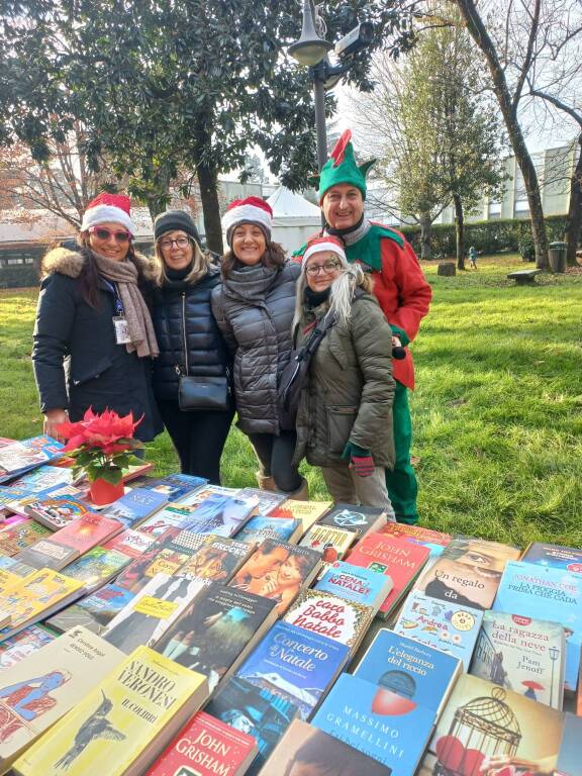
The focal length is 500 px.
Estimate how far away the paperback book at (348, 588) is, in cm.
134.2
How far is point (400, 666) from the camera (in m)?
1.047
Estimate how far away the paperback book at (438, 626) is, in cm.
119.8
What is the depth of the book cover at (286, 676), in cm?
107.5
